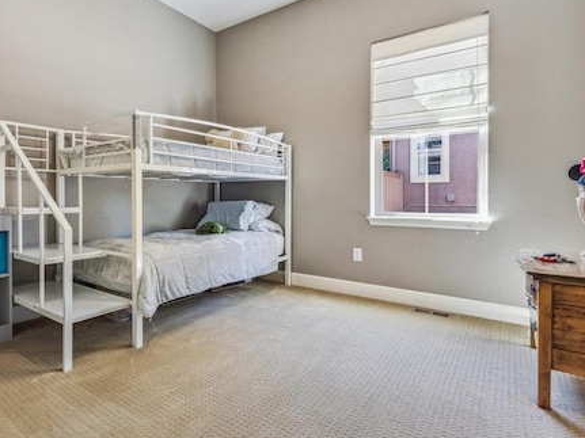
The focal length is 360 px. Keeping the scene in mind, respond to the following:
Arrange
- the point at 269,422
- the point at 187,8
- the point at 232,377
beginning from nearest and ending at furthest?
1. the point at 269,422
2. the point at 232,377
3. the point at 187,8

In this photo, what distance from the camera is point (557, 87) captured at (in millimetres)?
2479

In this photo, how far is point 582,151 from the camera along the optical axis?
8.04 ft

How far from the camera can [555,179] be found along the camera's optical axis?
2.53 meters

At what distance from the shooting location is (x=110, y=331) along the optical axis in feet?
7.18

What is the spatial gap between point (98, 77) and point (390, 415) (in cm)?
293

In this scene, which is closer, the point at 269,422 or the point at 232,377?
the point at 269,422

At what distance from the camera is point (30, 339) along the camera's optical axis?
1.99 m

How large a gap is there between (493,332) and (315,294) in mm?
1257

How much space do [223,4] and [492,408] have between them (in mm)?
3574

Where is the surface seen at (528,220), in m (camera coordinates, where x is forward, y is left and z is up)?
(2.60, -1.49, 0.01)

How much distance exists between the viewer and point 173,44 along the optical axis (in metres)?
3.28

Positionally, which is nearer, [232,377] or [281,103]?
[232,377]

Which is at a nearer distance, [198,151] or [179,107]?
[198,151]

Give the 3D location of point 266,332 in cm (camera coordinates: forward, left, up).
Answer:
(232, 19, -71)

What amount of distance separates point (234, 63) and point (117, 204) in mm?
2012

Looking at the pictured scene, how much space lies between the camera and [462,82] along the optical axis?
275cm

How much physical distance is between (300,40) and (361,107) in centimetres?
93

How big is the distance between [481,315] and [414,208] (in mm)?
893

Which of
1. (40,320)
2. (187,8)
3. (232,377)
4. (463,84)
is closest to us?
(232,377)

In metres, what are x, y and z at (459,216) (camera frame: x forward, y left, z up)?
(2.85, -1.18, 0.04)

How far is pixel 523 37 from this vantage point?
2.54m

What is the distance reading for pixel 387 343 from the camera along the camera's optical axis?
89.1 inches
